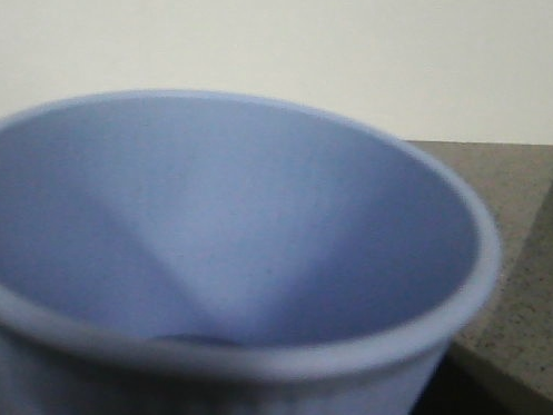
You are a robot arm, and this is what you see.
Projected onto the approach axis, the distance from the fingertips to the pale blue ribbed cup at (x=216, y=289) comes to 1.6 centimetres.
